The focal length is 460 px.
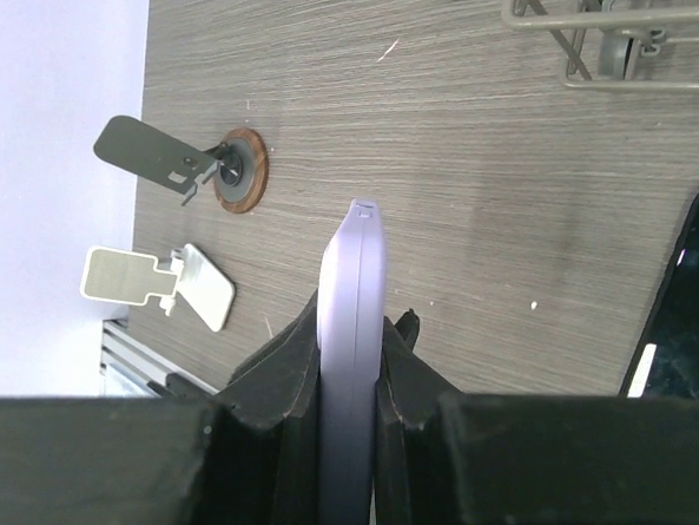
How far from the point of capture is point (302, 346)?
10.8cm

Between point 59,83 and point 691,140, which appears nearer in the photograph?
point 691,140

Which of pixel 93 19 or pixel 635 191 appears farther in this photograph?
pixel 93 19

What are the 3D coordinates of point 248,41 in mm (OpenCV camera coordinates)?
(-110, -240, 504)

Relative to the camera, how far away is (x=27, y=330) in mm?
663

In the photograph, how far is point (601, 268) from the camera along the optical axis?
286 millimetres

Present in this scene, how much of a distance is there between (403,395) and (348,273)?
0.092 ft

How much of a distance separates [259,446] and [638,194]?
29.7 cm

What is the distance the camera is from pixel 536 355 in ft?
1.023

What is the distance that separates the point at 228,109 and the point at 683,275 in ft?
1.523

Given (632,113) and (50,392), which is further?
(50,392)

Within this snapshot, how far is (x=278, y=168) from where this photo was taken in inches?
18.71

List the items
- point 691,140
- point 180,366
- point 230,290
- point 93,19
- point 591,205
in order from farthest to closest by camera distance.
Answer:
1. point 93,19
2. point 180,366
3. point 230,290
4. point 591,205
5. point 691,140

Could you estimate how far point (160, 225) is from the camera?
0.628m

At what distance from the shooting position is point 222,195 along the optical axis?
52.2cm

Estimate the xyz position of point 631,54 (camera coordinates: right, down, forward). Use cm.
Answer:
(14.9, -11.0, 24.1)

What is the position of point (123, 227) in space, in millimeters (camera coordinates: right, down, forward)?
(-356, -56, 730)

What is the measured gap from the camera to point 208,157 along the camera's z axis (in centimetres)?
44.4

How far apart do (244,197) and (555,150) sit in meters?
0.317

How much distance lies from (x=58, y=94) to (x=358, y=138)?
1.578 feet

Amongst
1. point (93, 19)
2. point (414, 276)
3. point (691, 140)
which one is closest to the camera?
point (691, 140)

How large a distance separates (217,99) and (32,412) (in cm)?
56.3

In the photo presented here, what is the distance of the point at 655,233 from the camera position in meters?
0.267
